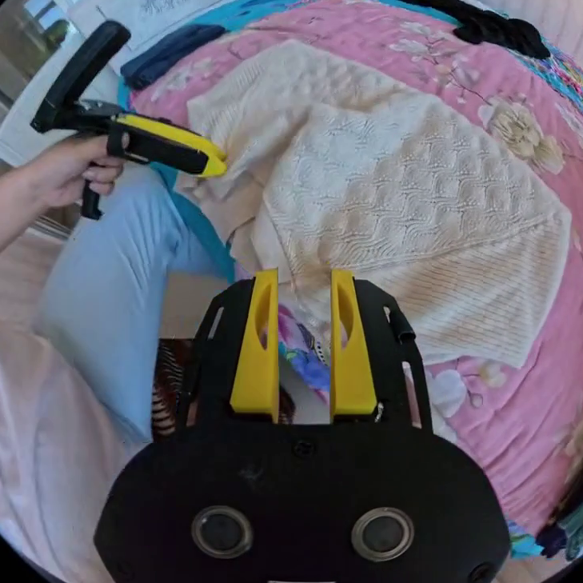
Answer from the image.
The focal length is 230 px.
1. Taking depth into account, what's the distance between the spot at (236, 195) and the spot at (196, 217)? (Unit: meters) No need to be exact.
Somewhere around 0.12 meters.
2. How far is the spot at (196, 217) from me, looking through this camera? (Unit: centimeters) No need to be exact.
I'd estimate 31 centimeters.
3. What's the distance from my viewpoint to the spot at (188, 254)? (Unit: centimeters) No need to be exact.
Close to 44 centimeters.
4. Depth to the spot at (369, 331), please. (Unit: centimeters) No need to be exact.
I'd estimate 8 centimeters.
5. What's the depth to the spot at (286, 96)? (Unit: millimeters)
Depth: 221 millimeters.
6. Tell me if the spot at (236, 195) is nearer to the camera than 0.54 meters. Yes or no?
Yes.
